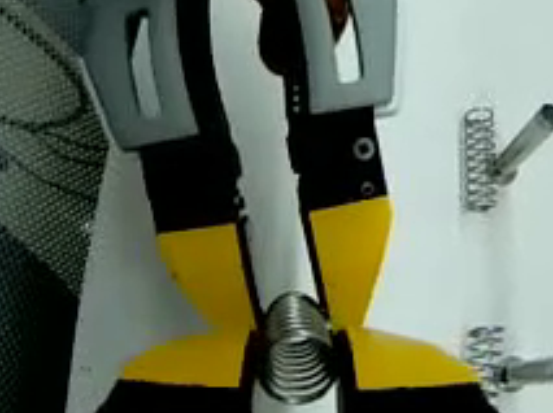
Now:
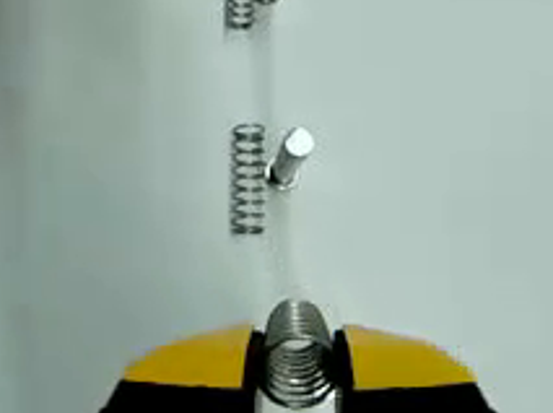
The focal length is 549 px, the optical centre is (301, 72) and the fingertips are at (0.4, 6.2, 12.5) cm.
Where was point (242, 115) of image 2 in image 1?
[480, 314]
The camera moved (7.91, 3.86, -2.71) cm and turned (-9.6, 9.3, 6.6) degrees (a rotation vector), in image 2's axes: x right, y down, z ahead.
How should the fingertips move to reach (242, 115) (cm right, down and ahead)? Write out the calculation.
In image 1: (480, 314)
Lens distortion: too large to triangulate
Estimated depth ≈ 27.0 cm
Right of the camera = (x - centre x) × depth / focal length = (242 - 301) × 27.0 / 549 = -2.9 cm
Down from the camera = (y - centre y) × depth / focal length = (115 - 72) × 27.0 / 549 = 2.1 cm
Offset = (right, down, depth) - fingertips = (-2.9, 2.1, 27.0) - (0.4, 6.2, 12.5) = (-3.3, -4.1, 14.5) cm
Is that point where the fingertips would close? no
